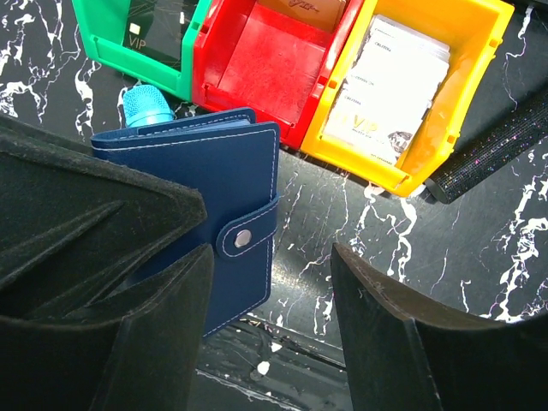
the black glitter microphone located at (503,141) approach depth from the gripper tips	180 mm
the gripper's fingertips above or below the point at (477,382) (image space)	above
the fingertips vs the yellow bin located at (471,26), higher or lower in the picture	lower
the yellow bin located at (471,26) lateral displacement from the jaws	right by 185 mm
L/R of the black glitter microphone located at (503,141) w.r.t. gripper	right
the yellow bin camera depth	309 mm
